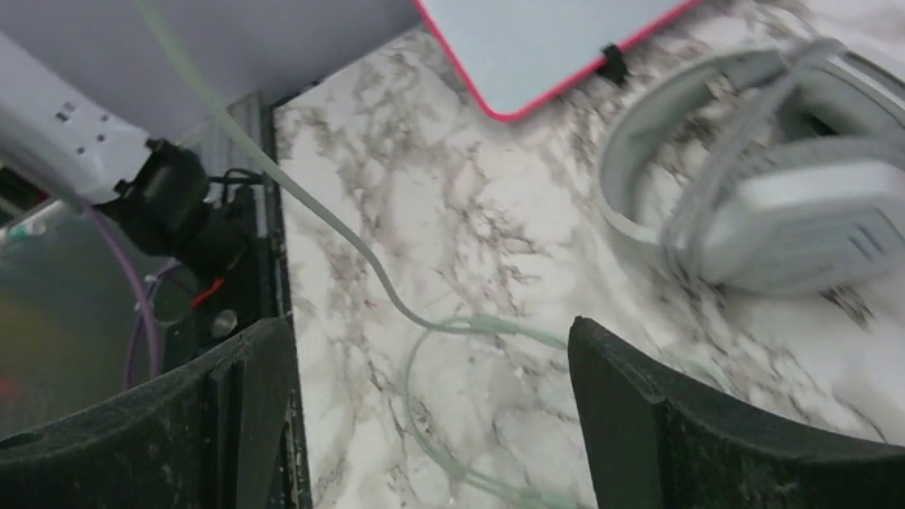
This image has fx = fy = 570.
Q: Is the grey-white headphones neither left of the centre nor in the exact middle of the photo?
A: yes
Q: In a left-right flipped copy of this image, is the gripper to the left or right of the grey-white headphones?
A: right
